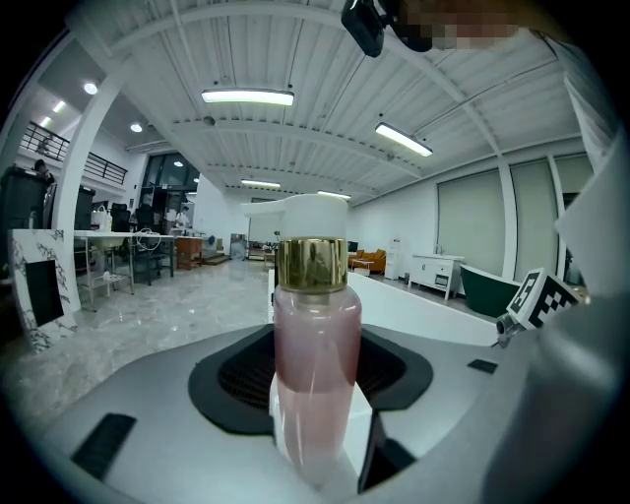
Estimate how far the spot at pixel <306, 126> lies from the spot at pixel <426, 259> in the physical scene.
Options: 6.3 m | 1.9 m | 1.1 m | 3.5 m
3.5 m
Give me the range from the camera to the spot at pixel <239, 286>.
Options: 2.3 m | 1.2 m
2.3 m
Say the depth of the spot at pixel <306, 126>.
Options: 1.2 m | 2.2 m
2.2 m
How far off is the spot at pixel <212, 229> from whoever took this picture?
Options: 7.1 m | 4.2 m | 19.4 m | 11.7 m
4.2 m
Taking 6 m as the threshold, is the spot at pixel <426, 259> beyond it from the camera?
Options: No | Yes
No
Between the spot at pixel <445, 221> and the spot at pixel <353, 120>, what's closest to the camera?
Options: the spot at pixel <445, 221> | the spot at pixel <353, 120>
the spot at pixel <353, 120>
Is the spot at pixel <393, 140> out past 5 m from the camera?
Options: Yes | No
No
